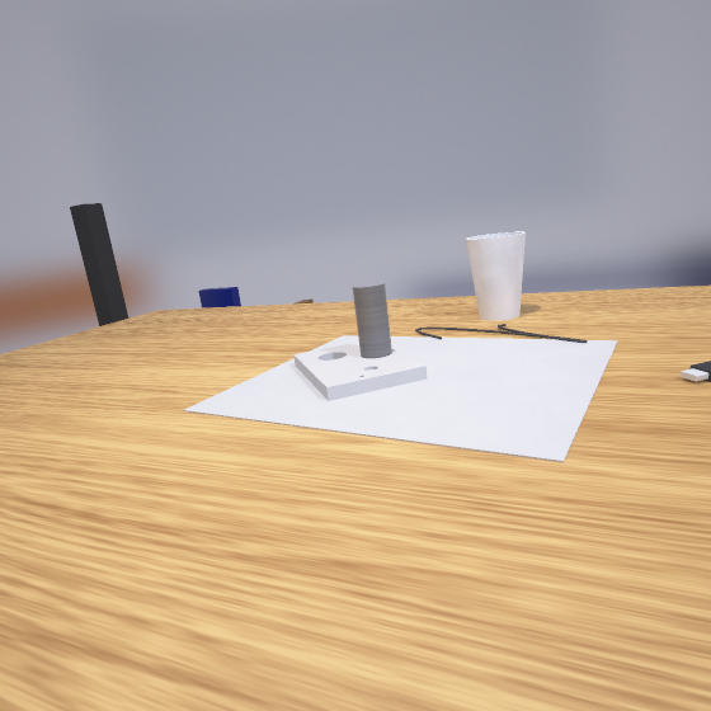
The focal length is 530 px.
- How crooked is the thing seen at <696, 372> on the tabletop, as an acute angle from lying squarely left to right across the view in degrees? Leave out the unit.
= 15
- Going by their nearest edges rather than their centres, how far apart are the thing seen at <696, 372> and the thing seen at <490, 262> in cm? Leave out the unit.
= 27
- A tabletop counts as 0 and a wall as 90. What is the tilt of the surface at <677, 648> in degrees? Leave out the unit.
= 0
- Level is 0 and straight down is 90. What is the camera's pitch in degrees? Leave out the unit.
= 15
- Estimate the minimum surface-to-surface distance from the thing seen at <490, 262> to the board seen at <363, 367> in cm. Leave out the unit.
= 17
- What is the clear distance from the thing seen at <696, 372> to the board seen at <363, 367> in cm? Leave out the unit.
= 19
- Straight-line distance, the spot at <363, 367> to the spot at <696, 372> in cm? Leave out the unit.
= 26
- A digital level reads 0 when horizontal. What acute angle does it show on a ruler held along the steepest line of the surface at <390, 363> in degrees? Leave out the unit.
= 0
